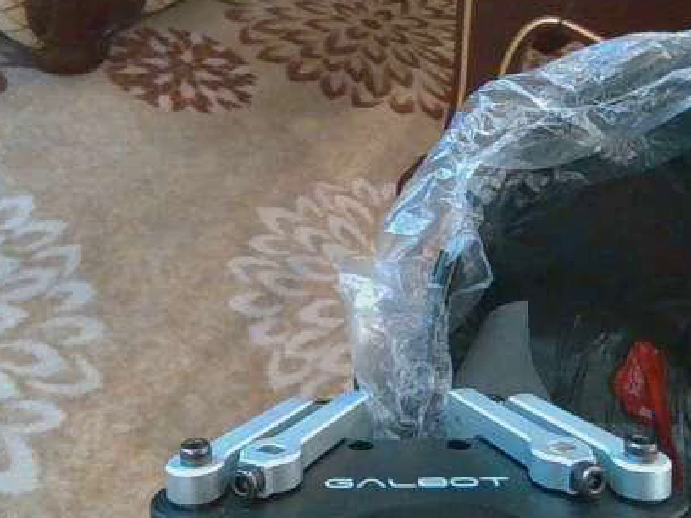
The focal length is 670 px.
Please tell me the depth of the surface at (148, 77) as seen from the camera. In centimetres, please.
Approximately 94.7 cm.
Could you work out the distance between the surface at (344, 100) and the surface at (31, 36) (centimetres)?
It's about 44.9 cm.
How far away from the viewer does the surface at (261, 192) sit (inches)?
That's 33.3 in.
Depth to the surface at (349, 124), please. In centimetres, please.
100.3 cm, roughly.
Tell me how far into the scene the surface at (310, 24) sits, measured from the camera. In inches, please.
Approximately 46.5 in.
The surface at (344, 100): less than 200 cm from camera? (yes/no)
Yes
